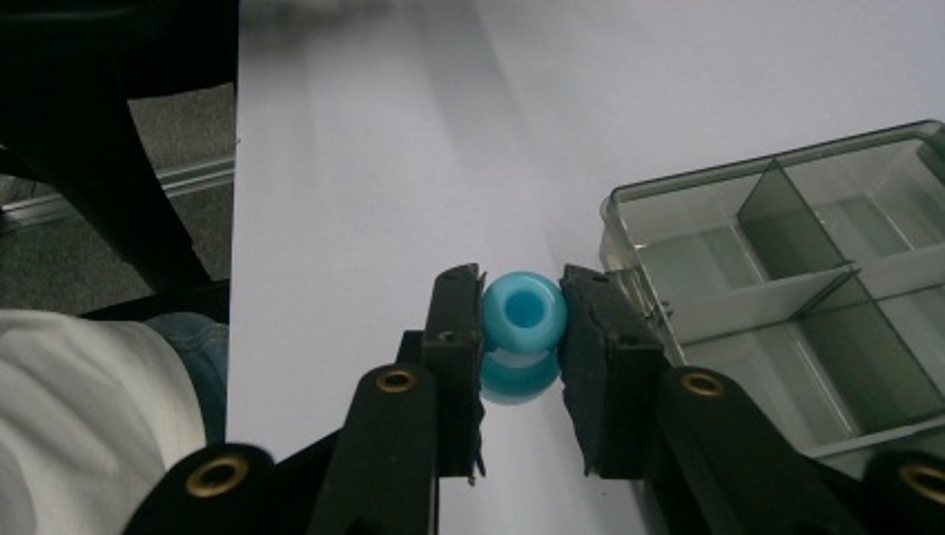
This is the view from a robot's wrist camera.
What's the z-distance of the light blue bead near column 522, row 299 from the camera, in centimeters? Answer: ~8.3 centimeters.
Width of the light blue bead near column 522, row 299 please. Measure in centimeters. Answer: ~1.5 centimeters.
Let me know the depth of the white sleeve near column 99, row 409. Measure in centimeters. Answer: ~26.8 centimeters.
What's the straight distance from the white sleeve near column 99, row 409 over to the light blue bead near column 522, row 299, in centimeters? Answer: ~29.3 centimeters.
